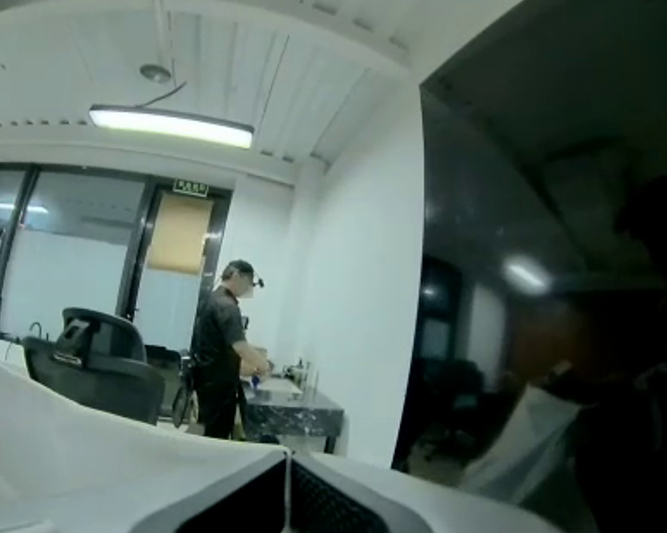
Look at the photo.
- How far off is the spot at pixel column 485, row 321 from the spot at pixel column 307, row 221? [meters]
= 2.33
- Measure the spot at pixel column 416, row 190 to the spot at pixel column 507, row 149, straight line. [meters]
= 0.97
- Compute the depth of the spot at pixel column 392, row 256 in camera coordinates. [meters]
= 1.26
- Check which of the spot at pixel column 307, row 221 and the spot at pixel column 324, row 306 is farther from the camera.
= spot at pixel column 307, row 221
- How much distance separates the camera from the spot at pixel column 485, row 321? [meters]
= 0.26
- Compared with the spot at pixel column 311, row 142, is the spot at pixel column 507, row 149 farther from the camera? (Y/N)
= N
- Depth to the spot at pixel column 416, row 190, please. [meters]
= 1.22
